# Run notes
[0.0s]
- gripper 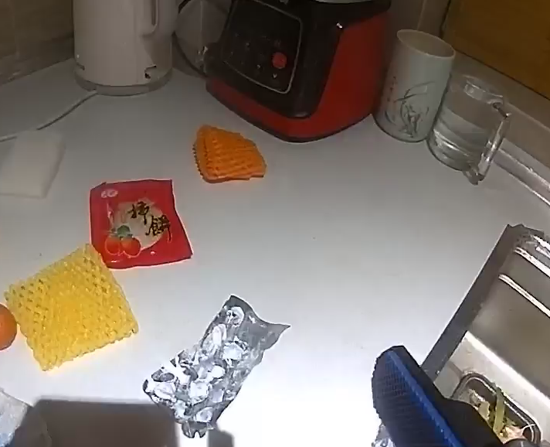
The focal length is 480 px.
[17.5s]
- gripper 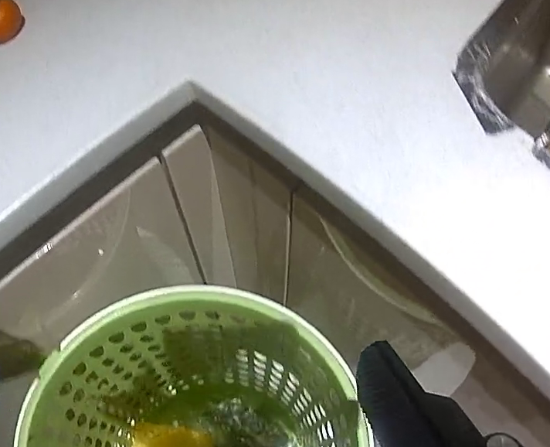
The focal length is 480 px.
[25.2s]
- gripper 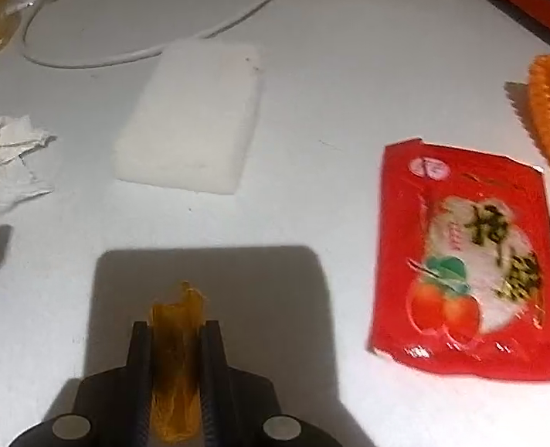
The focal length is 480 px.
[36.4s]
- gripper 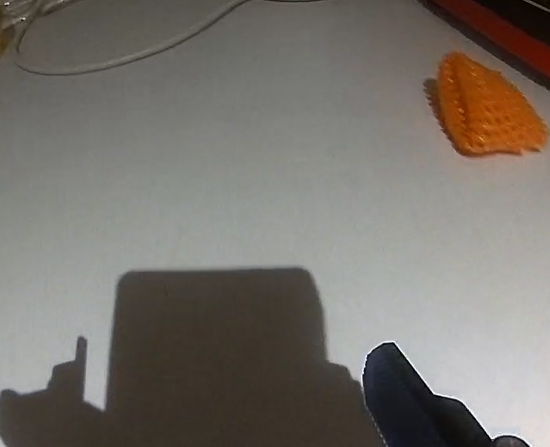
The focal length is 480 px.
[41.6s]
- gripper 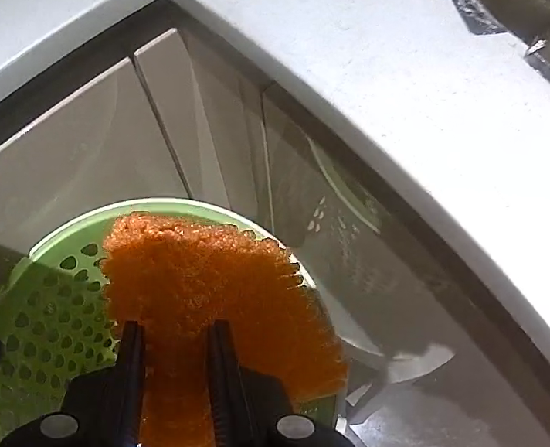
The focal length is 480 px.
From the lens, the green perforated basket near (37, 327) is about 35.9 cm away.
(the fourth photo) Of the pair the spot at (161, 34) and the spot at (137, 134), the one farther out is the spot at (161, 34).
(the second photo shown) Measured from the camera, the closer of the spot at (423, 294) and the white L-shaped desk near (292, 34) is the spot at (423, 294).
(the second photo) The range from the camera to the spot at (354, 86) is 25.6 cm.
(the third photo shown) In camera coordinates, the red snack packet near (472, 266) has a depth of 19.0 cm.
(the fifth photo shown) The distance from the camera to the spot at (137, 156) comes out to 35.5 cm.
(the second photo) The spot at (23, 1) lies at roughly 32.2 cm from the camera.
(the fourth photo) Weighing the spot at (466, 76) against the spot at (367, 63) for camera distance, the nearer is the spot at (466, 76).
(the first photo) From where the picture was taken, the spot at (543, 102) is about 65.2 cm away.
